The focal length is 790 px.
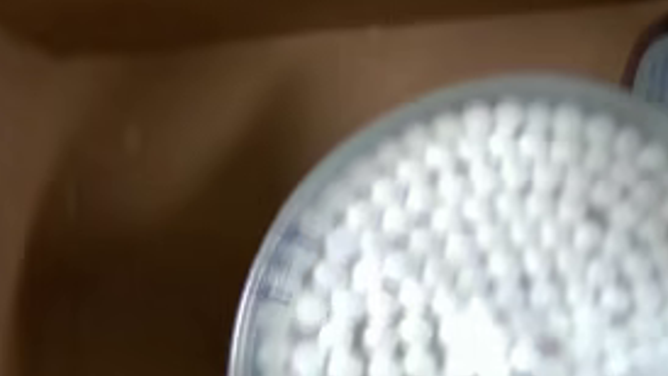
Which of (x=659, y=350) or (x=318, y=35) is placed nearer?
(x=659, y=350)

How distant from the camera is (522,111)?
10.8 cm

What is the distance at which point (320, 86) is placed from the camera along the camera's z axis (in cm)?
19.0

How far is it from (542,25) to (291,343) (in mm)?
116

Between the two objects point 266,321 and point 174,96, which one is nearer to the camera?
point 266,321

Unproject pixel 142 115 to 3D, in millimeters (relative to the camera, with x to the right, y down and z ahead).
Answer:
(-42, -16, 189)

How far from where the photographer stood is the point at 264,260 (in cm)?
10.8

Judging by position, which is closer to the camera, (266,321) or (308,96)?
(266,321)

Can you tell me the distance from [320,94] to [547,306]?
3.86 inches

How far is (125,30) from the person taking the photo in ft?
0.569

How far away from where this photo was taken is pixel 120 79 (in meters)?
0.190

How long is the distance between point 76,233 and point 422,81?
84mm

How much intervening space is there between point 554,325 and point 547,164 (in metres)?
0.022

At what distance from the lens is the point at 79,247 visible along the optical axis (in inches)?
7.38

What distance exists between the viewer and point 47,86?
0.608 ft

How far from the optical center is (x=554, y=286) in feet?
0.346

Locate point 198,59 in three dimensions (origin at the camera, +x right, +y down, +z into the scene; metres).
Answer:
(-0.030, -0.030, 0.190)

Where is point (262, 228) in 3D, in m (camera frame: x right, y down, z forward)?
(-0.015, 0.009, 0.188)

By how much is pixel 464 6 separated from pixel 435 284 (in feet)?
0.302

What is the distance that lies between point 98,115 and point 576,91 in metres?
0.117

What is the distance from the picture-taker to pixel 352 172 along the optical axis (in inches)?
4.22
